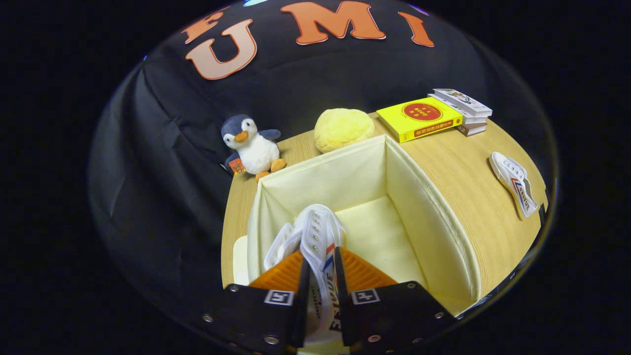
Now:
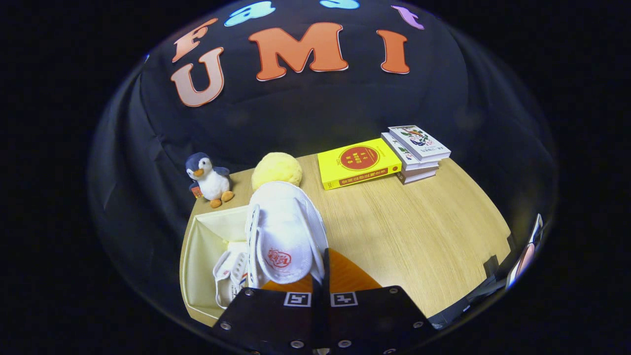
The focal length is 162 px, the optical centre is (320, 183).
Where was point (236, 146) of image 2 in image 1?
[275, 116]
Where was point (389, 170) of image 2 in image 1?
[454, 122]
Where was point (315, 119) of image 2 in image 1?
[362, 80]
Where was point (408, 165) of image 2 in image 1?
[467, 118]
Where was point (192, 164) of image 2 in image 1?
[233, 127]
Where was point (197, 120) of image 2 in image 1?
[222, 94]
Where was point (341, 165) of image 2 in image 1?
[410, 118]
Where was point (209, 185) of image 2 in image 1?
[255, 153]
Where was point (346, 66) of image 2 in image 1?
[384, 36]
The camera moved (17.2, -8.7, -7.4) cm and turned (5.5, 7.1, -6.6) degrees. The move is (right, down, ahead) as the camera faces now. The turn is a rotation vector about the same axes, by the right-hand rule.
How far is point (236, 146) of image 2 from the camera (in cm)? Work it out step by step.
Same point in image 1: (275, 116)
Lens distortion: too large to triangulate
Depth ≈ 68.3 cm
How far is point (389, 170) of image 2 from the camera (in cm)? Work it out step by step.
Same point in image 1: (454, 122)
Lens distortion: too large to triangulate
Depth ≈ 48.8 cm
